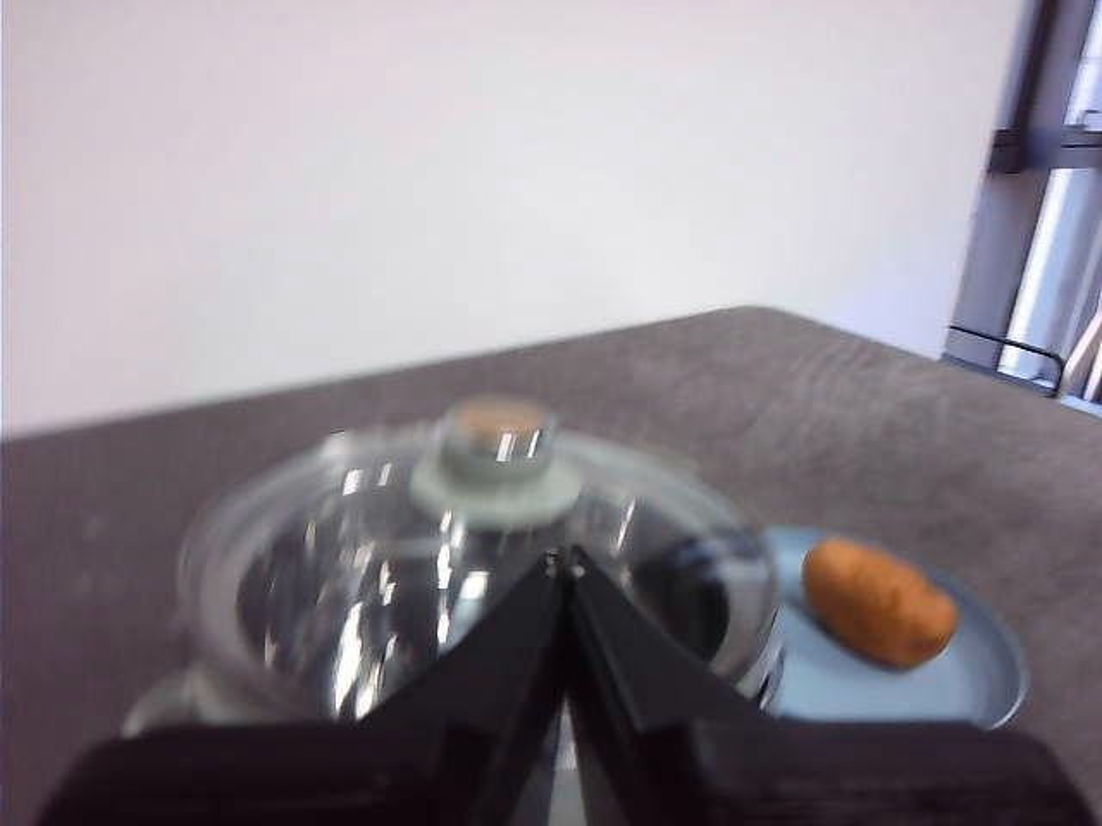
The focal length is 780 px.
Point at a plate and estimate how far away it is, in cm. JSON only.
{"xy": [977, 680], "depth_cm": 46.8}
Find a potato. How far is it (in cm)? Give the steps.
Pixel: (873, 601)
Endpoints: (854, 650), (896, 559)
Size in the image = sqrt((896 - 854)**2 + (650 - 559)**2) = 100 px
Actual size ~ 6.2 cm
Distance from the camera = focal length * actual size / size in the image = 780 * 6.2 / 100 = 48.4 cm
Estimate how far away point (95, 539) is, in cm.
55.8
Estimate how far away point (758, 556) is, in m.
0.354
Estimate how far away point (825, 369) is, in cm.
99.7
